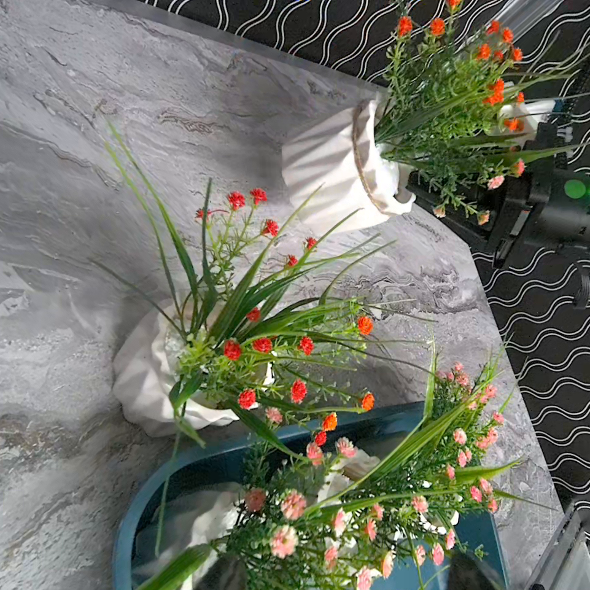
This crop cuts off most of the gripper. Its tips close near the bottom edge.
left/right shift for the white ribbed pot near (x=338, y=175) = 0.8 centimetres to the left.
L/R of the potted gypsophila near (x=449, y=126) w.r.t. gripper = Right.
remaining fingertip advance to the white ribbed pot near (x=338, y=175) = 28.8 centimetres.
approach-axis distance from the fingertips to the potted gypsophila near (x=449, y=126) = 26.8 centimetres.
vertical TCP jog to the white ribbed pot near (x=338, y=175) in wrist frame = 5.7 centimetres up.
